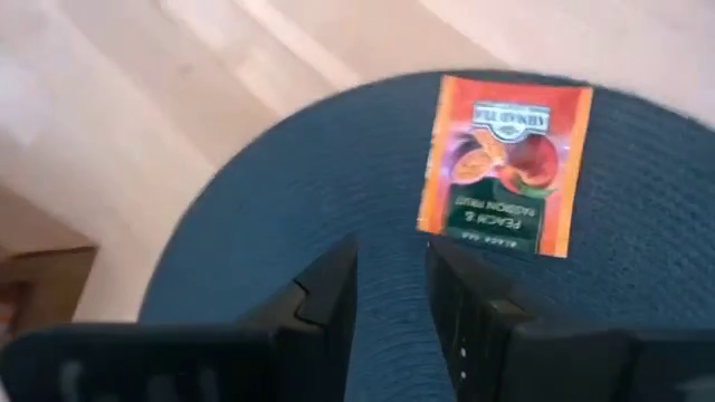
Question: Suppose each object is pasted where the other one was. Is the orange sachet at (x=504, y=168) now to the right or left of the blue disc at (x=279, y=223)?
a) left
b) right
Answer: a)

Question: To bring the orange sachet at (x=504, y=168) within the gripper's grasp, should the gripper travel toward the camera image's right side?
a) no
b) yes
Answer: b)

